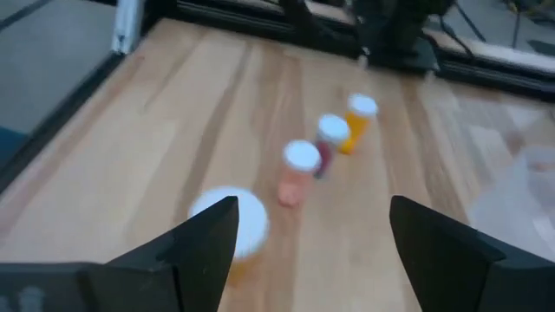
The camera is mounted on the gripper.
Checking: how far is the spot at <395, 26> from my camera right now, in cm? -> ~40.7 cm.
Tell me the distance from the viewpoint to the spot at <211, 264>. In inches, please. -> ~3.3 in.
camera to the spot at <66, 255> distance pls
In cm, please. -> ~19.3 cm.
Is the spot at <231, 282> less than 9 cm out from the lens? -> No.
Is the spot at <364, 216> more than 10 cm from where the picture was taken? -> Yes.
